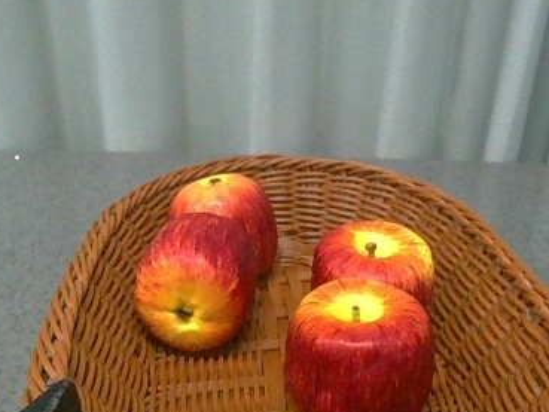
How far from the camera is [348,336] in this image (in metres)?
0.241

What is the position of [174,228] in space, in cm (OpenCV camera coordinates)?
(-5.3, 1.2, 31.8)

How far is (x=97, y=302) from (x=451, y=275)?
20.4 cm

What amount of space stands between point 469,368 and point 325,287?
94mm

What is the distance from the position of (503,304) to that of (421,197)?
0.383 ft

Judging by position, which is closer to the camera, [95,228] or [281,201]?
[95,228]

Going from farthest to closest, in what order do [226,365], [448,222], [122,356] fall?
[448,222], [226,365], [122,356]

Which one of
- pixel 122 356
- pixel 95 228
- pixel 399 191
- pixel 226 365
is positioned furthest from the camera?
pixel 399 191

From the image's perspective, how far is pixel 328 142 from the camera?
692 millimetres

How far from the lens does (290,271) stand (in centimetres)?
40.8

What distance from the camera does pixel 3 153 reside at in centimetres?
65.6

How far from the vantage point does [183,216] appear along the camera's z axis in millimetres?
335

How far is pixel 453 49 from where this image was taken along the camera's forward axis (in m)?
0.642

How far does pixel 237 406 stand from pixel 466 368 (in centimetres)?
12.0

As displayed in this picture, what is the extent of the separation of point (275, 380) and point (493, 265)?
0.134 m

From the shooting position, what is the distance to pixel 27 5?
0.629 m

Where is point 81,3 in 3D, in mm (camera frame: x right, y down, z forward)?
(-198, -206, 625)

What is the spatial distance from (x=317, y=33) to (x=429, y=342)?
45.5cm

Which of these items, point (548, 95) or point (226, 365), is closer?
point (226, 365)

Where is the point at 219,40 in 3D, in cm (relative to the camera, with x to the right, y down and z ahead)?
(-5.8, -17.2, 64.2)

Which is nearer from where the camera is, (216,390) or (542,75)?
(216,390)

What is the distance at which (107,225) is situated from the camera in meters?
0.344

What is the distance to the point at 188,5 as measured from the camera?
635 millimetres
